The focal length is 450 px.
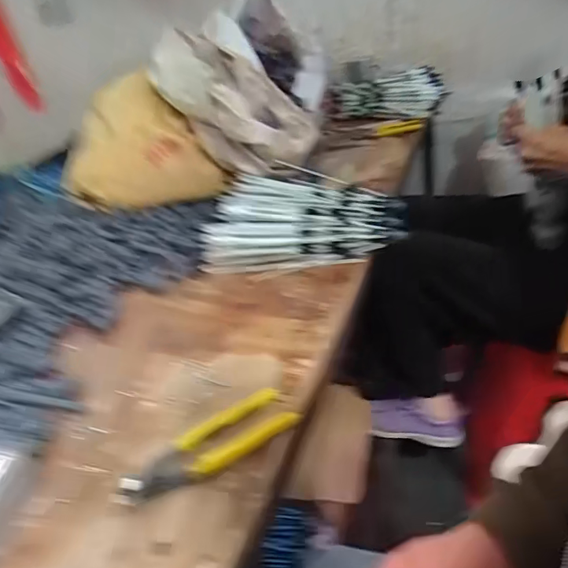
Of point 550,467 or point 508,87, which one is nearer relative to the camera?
point 550,467

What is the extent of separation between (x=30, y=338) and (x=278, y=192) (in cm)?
45.7

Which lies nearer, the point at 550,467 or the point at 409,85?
the point at 550,467

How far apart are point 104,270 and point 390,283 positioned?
0.562 m

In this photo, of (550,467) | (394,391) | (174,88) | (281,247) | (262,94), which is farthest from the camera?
(394,391)

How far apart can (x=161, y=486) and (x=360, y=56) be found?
1394mm

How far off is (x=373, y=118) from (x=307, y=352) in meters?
0.933

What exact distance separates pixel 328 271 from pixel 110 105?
718 mm

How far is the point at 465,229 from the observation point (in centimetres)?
90.6

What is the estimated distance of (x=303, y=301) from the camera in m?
0.606

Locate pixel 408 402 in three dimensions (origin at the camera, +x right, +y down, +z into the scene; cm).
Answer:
(29.8, 28.4, 107.2)

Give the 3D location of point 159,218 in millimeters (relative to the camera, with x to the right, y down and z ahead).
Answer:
(-240, -127, 865)

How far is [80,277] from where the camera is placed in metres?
0.732

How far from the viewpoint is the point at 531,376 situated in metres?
0.939

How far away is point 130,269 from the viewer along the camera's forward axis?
75.3 cm

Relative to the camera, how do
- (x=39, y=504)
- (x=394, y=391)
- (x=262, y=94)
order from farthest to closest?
(x=394, y=391), (x=262, y=94), (x=39, y=504)

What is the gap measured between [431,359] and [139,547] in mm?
932

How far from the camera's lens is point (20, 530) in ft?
1.278

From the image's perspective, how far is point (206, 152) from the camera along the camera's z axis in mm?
891

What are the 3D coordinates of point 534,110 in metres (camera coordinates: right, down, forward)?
(0.419, -0.290, 0.751)

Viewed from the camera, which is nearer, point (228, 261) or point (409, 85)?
point (228, 261)

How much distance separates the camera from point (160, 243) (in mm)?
810

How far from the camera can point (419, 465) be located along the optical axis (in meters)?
1.220
